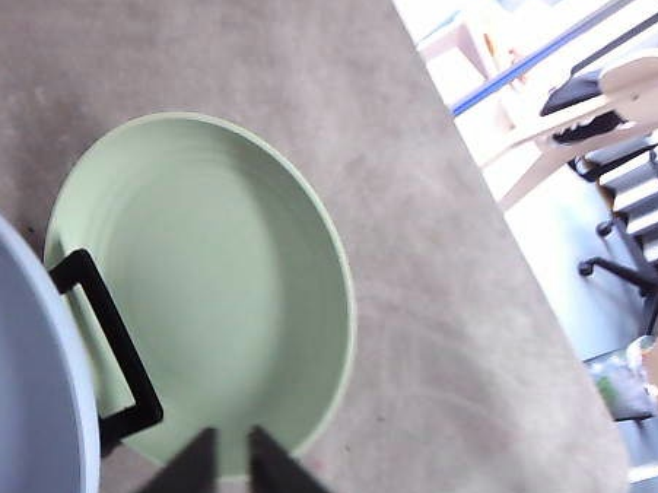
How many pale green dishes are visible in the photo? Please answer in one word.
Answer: One.
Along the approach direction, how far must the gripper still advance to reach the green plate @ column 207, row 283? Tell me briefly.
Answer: About 9.3 inches, forward only.
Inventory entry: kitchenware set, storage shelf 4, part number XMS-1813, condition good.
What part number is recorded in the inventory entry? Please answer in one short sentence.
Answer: The recorded part number is XMS-1813.
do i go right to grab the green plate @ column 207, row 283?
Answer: No.
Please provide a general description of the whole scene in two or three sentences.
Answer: A pale green, round dish rests on a greyish surface, and part of a light bluish object with a black, handle-like bracket appears at the left edge. Dark, blurry shapes intrude at the bottom of the view. Beyond the edge of the surface, a bright background shows furniture with black and pale parts.
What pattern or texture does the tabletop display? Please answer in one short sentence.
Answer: The tabletop has a mottled, cloudy grey appearance.
